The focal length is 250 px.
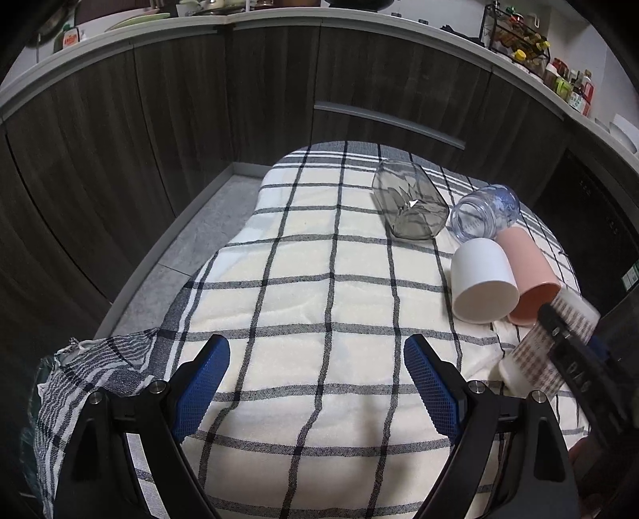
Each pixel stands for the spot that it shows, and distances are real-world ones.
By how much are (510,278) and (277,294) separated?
8.19 inches

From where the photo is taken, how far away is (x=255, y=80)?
2.367 feet

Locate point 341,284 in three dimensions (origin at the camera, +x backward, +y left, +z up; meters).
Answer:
(-0.222, -0.023, -0.013)

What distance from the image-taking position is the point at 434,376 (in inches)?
3.07

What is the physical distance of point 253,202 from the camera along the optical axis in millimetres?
1016

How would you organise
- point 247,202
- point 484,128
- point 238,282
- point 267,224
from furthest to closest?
point 247,202
point 484,128
point 267,224
point 238,282

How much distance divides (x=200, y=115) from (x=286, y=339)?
0.908m

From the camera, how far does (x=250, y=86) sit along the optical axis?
2.450 ft

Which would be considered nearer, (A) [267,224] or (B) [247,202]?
(A) [267,224]

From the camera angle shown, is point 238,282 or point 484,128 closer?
point 238,282

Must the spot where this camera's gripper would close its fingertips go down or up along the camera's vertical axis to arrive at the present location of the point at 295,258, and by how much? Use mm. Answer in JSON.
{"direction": "up", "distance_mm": 47}

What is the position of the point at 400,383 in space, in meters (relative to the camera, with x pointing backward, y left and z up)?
(-0.169, -0.066, -0.089)

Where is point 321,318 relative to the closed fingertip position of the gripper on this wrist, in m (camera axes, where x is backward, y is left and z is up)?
(-0.069, -0.004, -0.005)

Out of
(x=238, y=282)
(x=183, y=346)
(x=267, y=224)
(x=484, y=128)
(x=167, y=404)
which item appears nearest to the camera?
(x=167, y=404)

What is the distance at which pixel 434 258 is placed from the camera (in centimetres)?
25.7

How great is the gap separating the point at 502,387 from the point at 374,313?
15.4 centimetres

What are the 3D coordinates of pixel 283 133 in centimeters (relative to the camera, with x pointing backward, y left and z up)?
(-89.8, 13.6, 56.6)

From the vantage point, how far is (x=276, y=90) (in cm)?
74.9

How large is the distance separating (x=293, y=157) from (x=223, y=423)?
36.8 cm

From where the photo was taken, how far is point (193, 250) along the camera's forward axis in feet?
2.754

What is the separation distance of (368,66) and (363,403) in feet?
2.997

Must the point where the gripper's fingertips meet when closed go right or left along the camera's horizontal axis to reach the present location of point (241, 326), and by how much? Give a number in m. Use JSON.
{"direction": "left", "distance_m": 0.061}

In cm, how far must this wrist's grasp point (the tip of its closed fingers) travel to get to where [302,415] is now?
7.1

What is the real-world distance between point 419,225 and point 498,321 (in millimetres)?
142

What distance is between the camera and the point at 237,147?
1000 mm

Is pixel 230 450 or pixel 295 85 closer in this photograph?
pixel 230 450

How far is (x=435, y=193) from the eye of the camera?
251 mm
